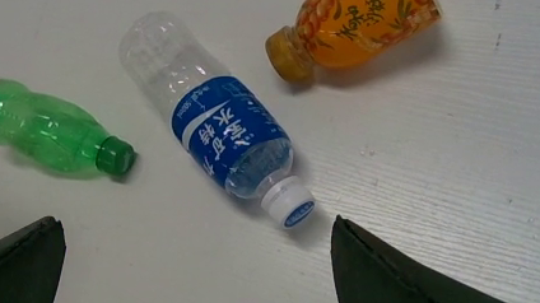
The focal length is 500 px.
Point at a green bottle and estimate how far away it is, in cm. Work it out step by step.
Position in the image: (43, 126)
Opposite edges: (36, 161), (64, 101)
Size in the image = √((64 − 36)² + (161 − 101)²) = 66 px
True size ≈ 5.8 cm
Depth = focal length × true size / size in the image = 500 × 5.8 / 66 = 43.9 cm
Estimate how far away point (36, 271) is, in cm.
12.7
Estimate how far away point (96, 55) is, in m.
0.50
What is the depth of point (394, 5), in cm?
31.8
